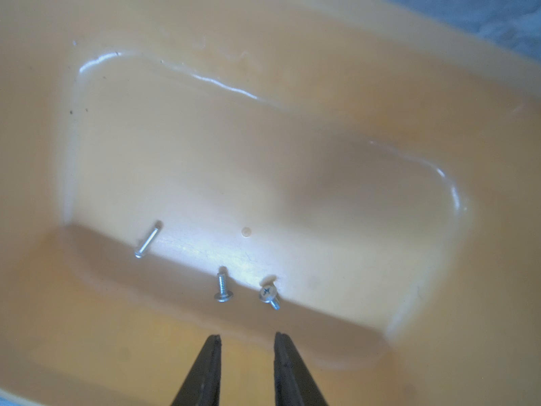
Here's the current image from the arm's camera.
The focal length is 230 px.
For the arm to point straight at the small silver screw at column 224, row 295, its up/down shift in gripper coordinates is 2.4 centimetres down.
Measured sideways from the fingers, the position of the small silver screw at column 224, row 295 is 1.6 centimetres to the left.
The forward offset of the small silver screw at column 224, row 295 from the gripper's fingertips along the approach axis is 5.0 centimetres.
